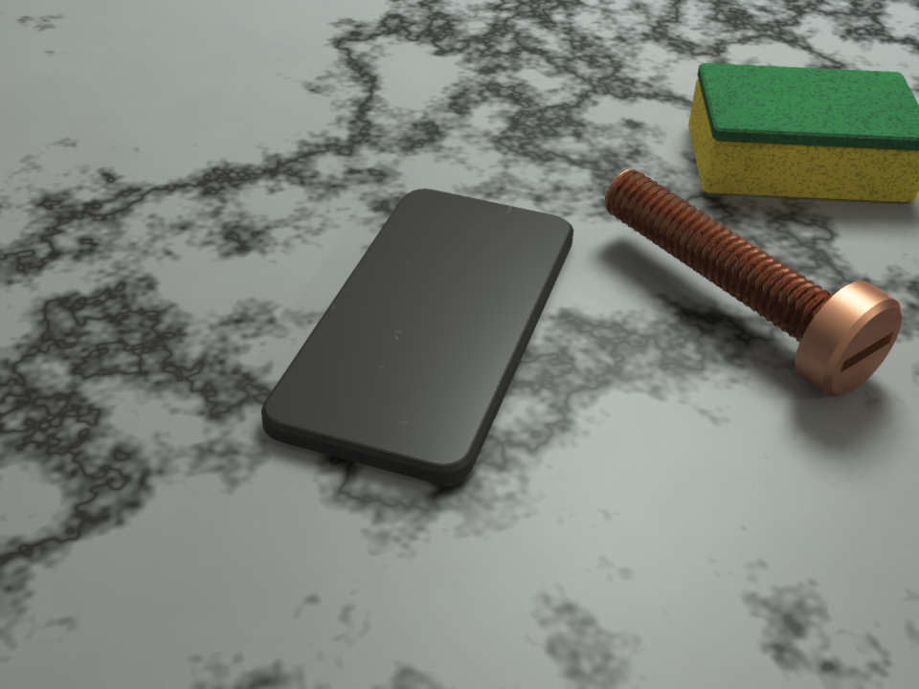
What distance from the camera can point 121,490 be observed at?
0.354 metres

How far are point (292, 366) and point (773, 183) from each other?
0.721 feet

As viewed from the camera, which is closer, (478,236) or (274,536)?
(274,536)

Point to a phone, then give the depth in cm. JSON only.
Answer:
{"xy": [422, 337], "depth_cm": 40.0}

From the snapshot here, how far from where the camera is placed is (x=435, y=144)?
1.676 ft

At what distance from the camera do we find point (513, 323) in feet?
1.334

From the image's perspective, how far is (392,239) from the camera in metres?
0.442

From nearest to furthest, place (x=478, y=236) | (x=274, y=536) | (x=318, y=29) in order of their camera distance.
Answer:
1. (x=274, y=536)
2. (x=478, y=236)
3. (x=318, y=29)

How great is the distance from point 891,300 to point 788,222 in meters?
0.102

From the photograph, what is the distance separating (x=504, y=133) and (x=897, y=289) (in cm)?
18.0

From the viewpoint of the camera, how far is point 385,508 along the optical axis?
1.153 ft

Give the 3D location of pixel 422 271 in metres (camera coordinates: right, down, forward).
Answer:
(-0.013, -0.027, 0.428)

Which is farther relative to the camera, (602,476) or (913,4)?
(913,4)

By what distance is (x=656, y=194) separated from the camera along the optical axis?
43.6cm

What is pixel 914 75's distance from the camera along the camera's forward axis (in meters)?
0.575

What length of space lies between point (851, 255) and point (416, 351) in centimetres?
18.3

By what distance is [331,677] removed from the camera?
1.007 feet

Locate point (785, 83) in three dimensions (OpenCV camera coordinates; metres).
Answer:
(0.138, -0.110, 0.497)
